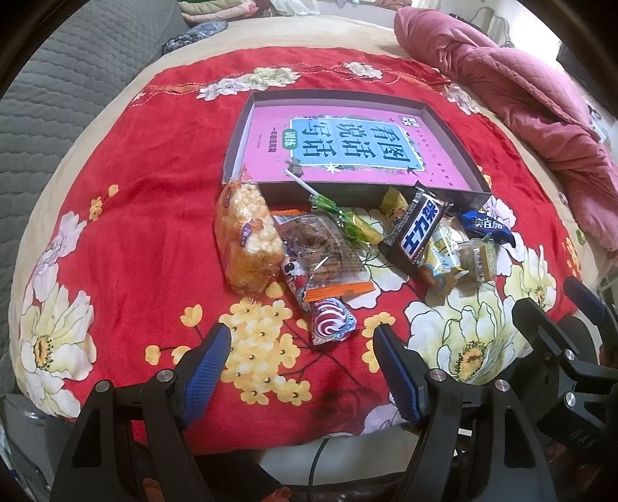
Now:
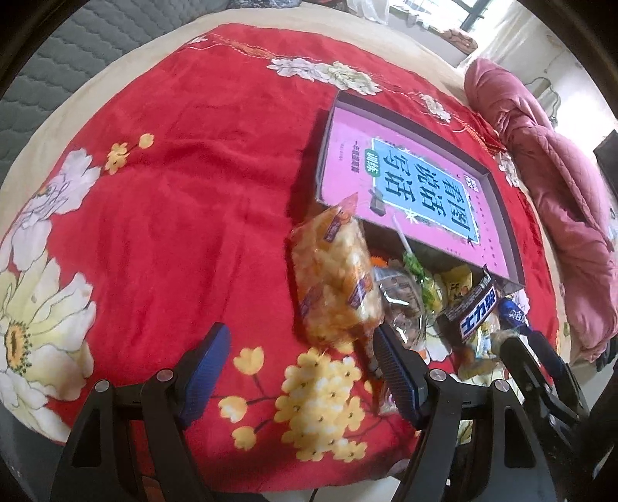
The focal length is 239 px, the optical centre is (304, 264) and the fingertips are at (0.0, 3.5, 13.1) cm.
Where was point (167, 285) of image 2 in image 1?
[133, 280]
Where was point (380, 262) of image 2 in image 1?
[293, 212]
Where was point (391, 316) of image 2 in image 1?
[296, 249]
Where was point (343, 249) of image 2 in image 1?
[233, 207]
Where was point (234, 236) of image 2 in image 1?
[174, 233]
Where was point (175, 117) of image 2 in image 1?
[129, 167]
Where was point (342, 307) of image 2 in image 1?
[238, 250]
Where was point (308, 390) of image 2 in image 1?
[239, 333]
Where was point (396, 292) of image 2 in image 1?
[300, 229]
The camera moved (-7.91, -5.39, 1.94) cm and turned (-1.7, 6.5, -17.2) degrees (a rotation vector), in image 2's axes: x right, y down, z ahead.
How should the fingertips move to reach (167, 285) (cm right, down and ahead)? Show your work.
In image 1: (133, 280)
Lens distortion: too large to triangulate
Depth ≈ 13.8 cm
Right of the camera ≈ -9.0 cm
Down from the camera ≈ 1.4 cm
Offset = (right, down, depth) − fingertips = (-9.0, 1.4, 13.8) − (0.0, 3.5, 13.1) = (-9.0, -2.1, 0.7) cm
Between the fingers? no
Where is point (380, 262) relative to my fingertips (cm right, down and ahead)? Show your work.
In image 1: (293, 212)
Lens distortion: small
Without the rotation = (293, 212) rotated by (1.7, -6.5, 17.2) degrees = (283, 199)
Disparity in x = 283 − 380 = -97 px
Pixels from centre = 283 − 304 = -21 px
Depth = (focal length × move right − pixels from centre × move ahead) ÷ disparity = (239 × (-7.91) − (-21) × 1.94) ÷ (-97) = (-1890.49 − (-40.74)) ÷ (-97) = -1849.75 ÷ (-97) = 19.1 cm
Right of the camera ≈ 6.3 cm
Down from the camera ≈ -0.2 cm
Offset = (right, down, depth) − fingertips = (6.3, -0.2, 19.1) − (0.0, 3.5, 13.1) = (6.3, -3.7, 6.0) cm
Between the fingers? no
